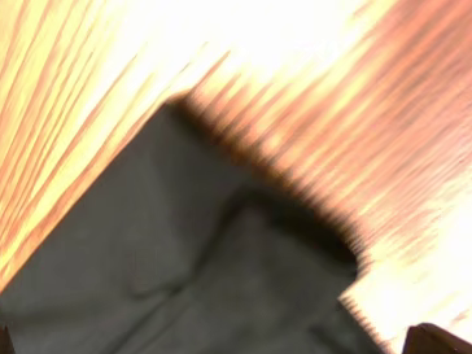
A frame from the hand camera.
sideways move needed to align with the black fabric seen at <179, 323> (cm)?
left by 1.4
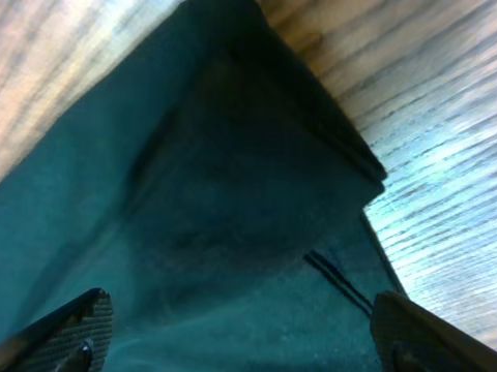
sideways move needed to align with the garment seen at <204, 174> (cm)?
left by 1.4
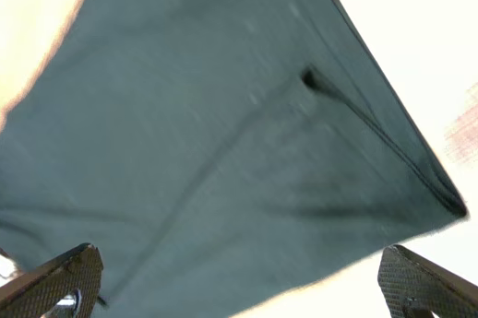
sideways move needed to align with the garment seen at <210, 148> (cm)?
left by 2.7
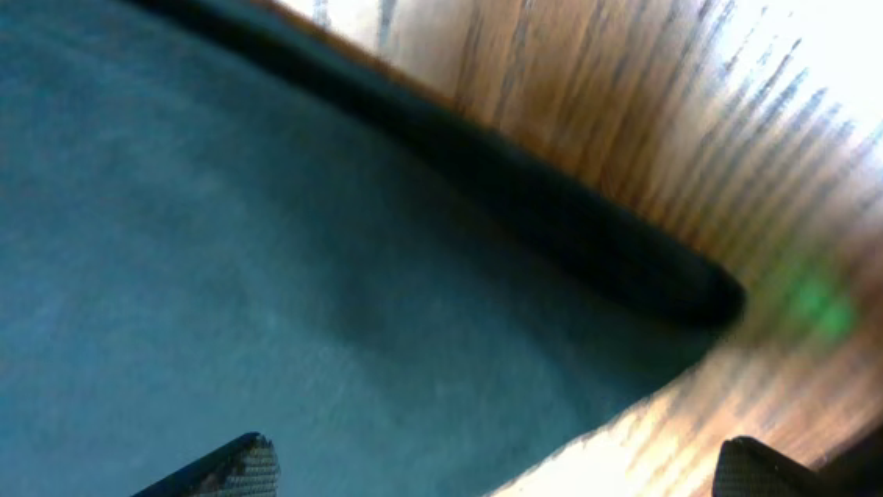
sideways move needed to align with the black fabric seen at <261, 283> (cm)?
left by 5.3
